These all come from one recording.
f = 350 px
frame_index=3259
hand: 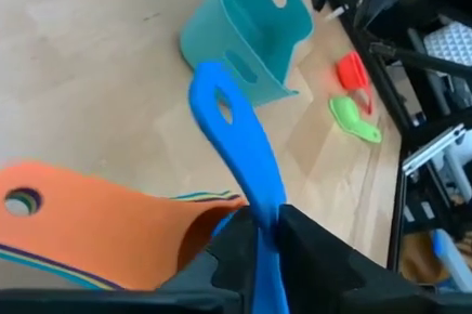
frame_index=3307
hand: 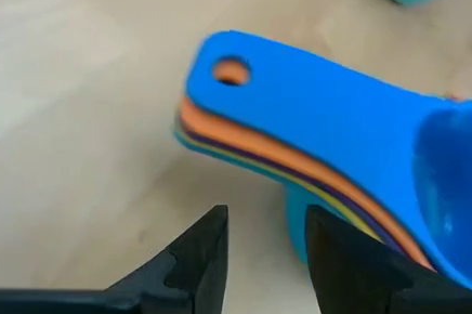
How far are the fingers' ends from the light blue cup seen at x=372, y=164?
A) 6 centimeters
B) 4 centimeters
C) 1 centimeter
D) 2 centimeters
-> B
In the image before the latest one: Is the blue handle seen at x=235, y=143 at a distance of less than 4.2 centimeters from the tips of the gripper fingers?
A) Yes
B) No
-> A
